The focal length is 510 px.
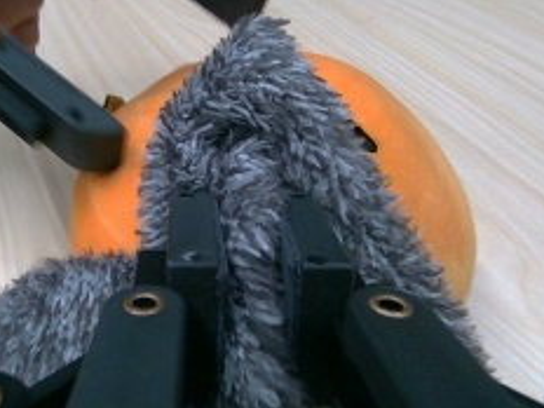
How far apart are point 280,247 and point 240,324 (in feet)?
0.048

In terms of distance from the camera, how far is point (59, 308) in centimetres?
8.7

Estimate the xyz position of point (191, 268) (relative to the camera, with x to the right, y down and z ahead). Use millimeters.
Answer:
(-12, 9, 73)

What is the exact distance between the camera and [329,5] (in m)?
0.384

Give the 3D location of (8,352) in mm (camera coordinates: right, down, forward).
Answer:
(-45, 26, 82)

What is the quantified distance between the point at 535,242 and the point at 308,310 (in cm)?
19.1

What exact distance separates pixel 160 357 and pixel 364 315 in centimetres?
2.8

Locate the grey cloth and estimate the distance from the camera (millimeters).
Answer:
(254, 104), 113 millimeters

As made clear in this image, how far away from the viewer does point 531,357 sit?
20.1cm

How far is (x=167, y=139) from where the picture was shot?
0.357 feet

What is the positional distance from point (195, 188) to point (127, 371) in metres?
0.047

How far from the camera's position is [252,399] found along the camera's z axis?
0.077m

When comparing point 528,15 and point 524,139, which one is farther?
point 528,15

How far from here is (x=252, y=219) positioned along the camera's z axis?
0.092 m

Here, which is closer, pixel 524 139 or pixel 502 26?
pixel 524 139

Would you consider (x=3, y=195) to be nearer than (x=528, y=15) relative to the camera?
Yes

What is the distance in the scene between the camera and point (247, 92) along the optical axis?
114 millimetres

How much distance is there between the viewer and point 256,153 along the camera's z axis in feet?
0.345
